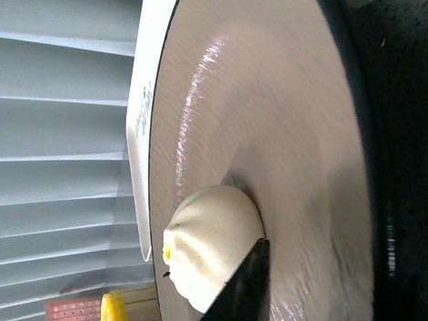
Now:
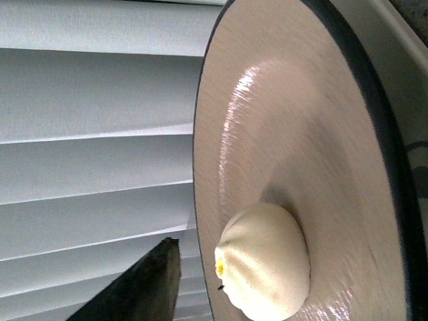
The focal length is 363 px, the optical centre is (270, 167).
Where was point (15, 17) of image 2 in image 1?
out of view
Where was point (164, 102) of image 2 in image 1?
[103, 21]
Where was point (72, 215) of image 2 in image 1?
[24, 129]
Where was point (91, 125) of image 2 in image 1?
[47, 28]
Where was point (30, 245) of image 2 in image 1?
out of view
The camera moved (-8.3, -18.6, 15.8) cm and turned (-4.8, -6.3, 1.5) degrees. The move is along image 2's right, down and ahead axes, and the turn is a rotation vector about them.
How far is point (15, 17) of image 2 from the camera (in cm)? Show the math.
Same point in image 1: out of view, so can't triangulate
Depth ~ 24.9 cm
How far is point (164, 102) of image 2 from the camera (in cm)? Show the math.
Same point in image 1: (103, 21)
Lens distortion: small
With the camera's turn undone = (103, 21) rotated by (4.8, 6.3, -1.5) degrees = (140, -4)
Shift in y = -4 - 102 = -106 px
Pixels from centre = -4 - 167 = -171 px
Depth = (focal length * move down - pixels from centre * move ahead) / shift = (363 * (-18.6) - (-171) * 15.8) / (-106) = (-6751.8 - (-2701.8)) / (-106) = -4050 / (-106) = 38.2 cm
